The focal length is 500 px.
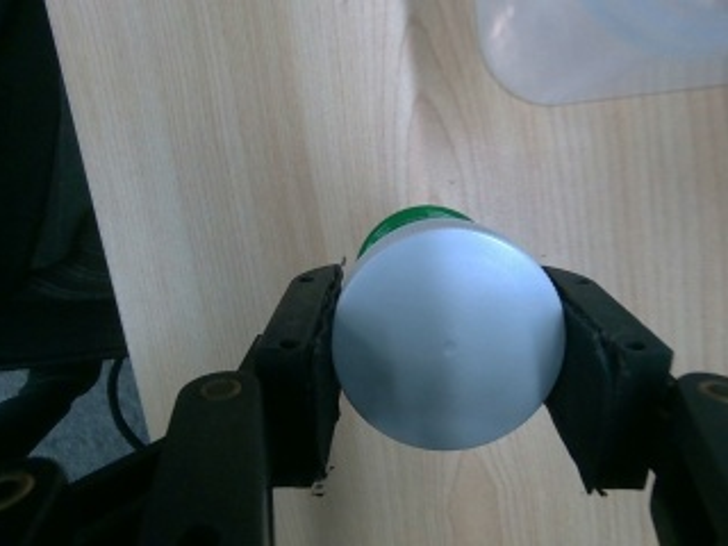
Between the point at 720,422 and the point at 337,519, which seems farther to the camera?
the point at 337,519

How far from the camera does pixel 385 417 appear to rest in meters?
0.088

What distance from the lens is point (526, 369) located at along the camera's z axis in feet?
0.279

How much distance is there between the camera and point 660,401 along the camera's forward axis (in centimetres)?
6.9

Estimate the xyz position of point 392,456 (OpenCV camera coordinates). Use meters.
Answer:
(0.013, 0.079, 0.214)

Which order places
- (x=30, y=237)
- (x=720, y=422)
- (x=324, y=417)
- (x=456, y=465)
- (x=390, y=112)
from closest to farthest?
1. (x=720, y=422)
2. (x=324, y=417)
3. (x=390, y=112)
4. (x=456, y=465)
5. (x=30, y=237)

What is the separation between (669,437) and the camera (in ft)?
0.219

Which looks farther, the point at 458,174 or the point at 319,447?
the point at 458,174

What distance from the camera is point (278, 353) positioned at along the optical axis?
0.240ft

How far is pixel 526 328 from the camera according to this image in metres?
0.084

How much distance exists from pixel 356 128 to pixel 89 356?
29.9 cm

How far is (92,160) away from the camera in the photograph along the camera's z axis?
198 millimetres

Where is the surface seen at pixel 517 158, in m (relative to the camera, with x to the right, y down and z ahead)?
(0.061, -0.046, 0.194)

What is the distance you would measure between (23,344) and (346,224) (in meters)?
0.312

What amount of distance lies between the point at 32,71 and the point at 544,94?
25.4 centimetres

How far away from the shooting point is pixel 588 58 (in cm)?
18.7

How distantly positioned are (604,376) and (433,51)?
0.508 ft

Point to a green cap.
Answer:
(424,217)
